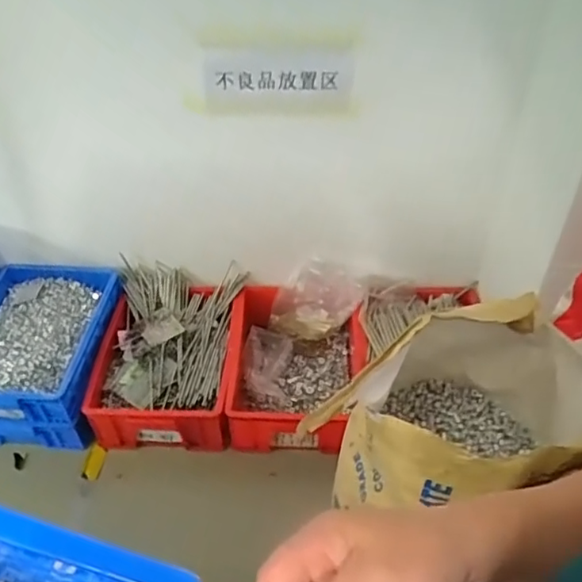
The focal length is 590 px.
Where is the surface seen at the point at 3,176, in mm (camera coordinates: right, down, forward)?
(-788, -314, 1625)

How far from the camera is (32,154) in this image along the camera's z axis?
5.113ft

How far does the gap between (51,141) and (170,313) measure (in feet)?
1.76

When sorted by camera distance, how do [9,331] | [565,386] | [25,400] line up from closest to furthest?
[565,386]
[25,400]
[9,331]

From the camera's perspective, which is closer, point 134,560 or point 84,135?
point 134,560

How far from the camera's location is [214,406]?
1.33 meters

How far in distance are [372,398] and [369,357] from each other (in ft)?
2.16

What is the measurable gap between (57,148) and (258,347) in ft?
2.43

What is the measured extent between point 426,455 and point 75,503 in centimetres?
92.8

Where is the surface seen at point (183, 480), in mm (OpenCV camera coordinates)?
(-246, 434, 1355)

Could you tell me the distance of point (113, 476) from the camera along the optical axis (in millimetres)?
1357

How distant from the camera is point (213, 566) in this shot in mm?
1347

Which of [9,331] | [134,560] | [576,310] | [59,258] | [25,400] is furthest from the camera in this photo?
[59,258]

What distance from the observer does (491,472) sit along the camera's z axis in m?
0.71

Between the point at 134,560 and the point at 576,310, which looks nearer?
the point at 134,560

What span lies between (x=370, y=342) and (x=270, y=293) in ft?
1.02

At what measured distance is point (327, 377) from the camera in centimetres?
150.8

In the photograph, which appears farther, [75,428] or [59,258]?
[59,258]

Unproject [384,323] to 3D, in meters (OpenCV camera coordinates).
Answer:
(0.233, 0.080, 1.469)

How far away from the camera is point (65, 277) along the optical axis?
162.5cm

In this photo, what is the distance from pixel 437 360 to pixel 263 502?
557mm

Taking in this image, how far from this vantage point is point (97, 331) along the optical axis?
4.974ft

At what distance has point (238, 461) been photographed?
53.77 inches
